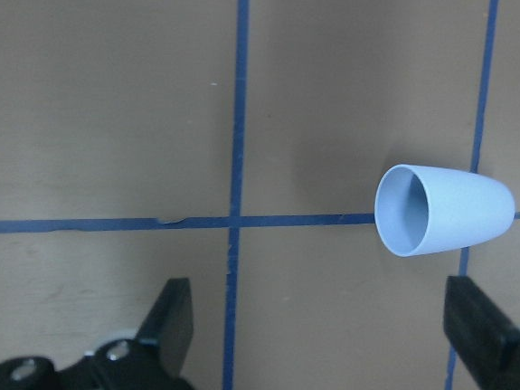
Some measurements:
Please tell me the depth of the cup as seen from the camera. Answer: The cup appears at a camera distance of 0.329 m.
left or right for the cup Answer: To center on the cup, the arm must translate right.
